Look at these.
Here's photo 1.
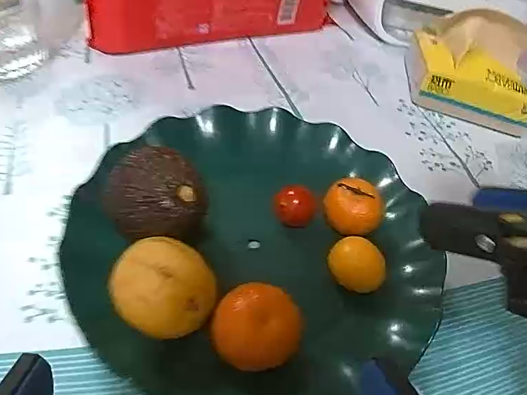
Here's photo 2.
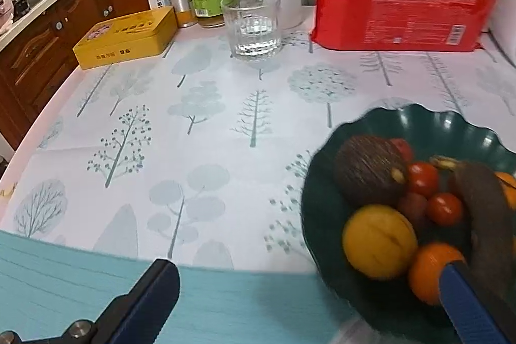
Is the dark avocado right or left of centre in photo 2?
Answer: right
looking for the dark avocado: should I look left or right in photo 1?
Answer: left
